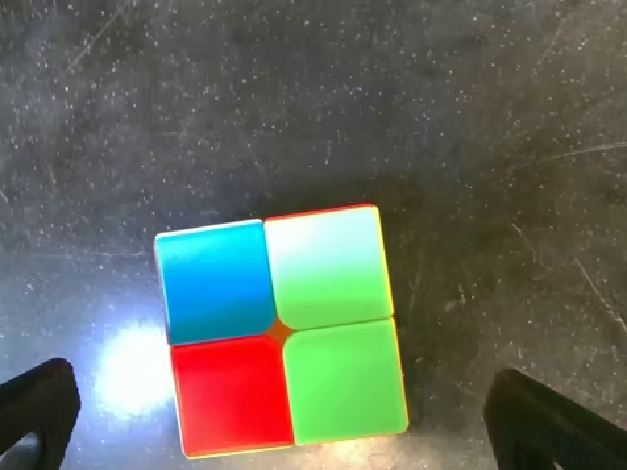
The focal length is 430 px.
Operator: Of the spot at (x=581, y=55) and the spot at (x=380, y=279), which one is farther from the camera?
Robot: the spot at (x=581, y=55)
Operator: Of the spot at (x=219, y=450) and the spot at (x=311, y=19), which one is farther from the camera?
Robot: the spot at (x=311, y=19)
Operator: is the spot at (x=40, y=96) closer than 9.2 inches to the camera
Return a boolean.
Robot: true
